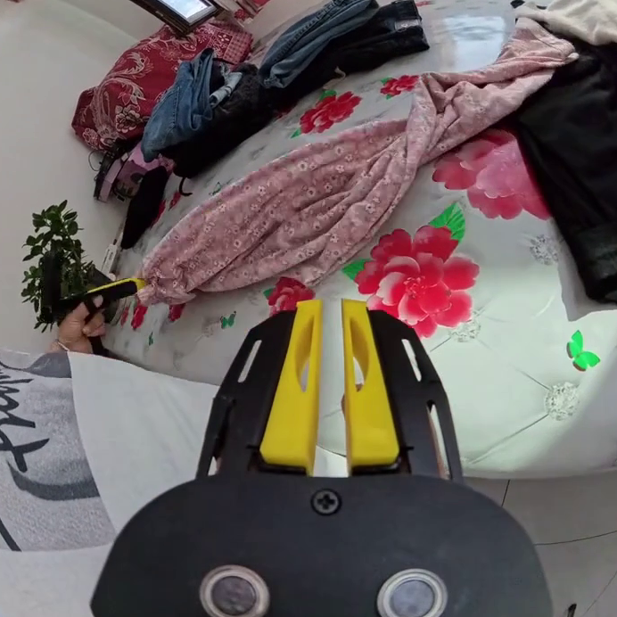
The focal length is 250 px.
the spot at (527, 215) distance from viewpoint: 19 cm
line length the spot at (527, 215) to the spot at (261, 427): 30 cm
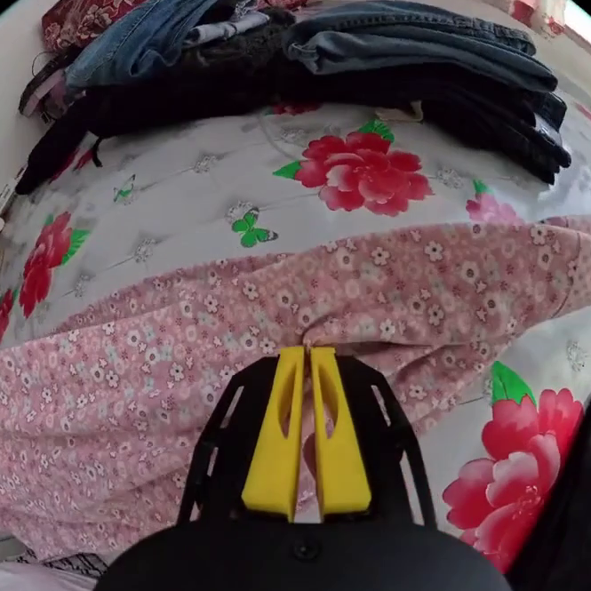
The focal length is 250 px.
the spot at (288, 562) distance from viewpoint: 3 cm
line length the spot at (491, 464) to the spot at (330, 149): 36 cm
